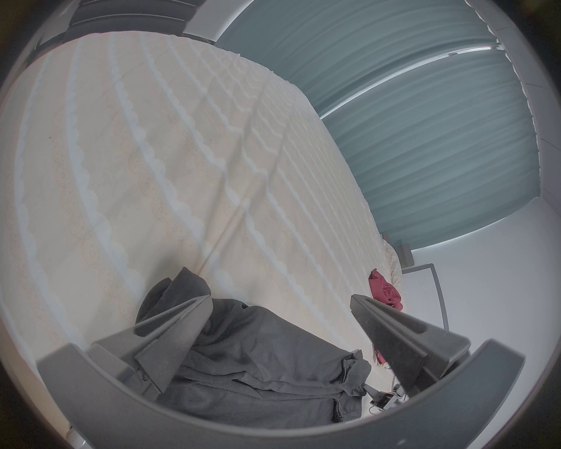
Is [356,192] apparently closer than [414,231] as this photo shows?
Yes

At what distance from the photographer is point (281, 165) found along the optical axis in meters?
0.33

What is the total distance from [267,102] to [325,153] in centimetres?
37.1

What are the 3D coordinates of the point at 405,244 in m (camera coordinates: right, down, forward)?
(1.591, 0.255, 1.559)

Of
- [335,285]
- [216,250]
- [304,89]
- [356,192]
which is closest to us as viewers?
[216,250]

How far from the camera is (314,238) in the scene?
332 millimetres

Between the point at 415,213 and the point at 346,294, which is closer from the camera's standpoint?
the point at 346,294

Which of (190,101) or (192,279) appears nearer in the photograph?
(192,279)

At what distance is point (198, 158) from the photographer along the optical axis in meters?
0.18

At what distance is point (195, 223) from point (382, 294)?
72.3 cm

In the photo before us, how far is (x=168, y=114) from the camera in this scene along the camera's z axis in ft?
0.51

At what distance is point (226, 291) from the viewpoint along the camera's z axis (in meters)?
0.16

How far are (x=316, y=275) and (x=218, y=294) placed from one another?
0.668ft

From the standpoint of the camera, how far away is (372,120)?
1.04 metres

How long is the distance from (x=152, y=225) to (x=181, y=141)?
11.9 centimetres

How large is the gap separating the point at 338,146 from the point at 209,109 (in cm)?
139.5

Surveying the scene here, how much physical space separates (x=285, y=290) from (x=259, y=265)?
2.48 inches

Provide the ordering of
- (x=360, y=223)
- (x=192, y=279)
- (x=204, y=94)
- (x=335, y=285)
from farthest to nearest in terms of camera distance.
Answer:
(x=360, y=223), (x=335, y=285), (x=204, y=94), (x=192, y=279)

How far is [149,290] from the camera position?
0.10m

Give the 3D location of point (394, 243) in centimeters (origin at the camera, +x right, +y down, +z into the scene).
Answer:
(145.3, 23.4, 163.5)

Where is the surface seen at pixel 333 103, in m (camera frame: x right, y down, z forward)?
(0.489, -1.087, 1.098)

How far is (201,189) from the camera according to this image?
16.8cm

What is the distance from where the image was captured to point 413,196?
1.22 metres
